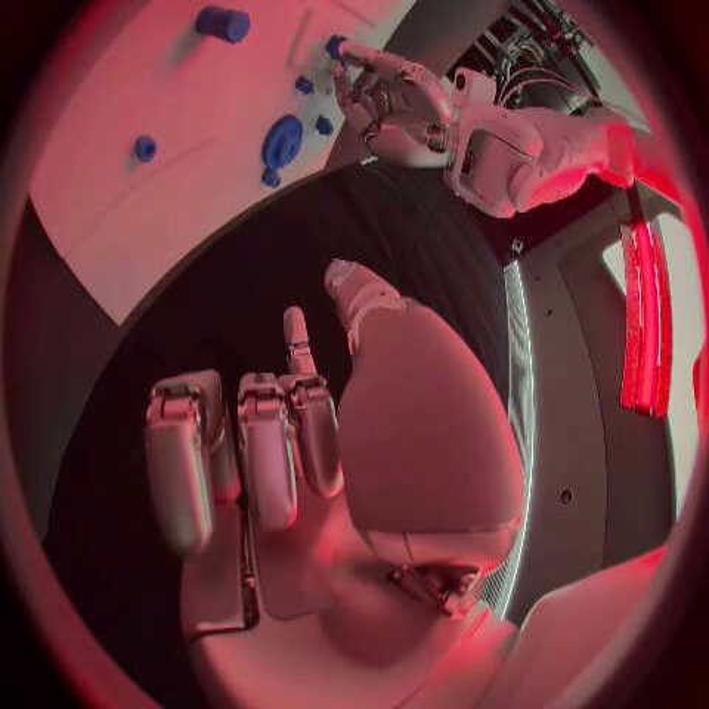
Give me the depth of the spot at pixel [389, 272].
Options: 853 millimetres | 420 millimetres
853 millimetres
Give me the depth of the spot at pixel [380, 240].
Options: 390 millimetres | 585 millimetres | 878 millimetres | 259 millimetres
878 millimetres
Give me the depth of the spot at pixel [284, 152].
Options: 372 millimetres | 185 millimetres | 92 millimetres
185 millimetres
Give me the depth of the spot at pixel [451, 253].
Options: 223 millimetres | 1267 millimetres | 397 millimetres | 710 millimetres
1267 millimetres
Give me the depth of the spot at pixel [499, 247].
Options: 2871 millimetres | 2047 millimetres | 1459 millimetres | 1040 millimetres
2047 millimetres
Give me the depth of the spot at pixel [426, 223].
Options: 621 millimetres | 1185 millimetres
1185 millimetres
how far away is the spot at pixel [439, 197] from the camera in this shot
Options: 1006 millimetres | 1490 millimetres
1490 millimetres
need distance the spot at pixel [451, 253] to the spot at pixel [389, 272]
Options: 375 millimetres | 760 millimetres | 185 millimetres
760 millimetres
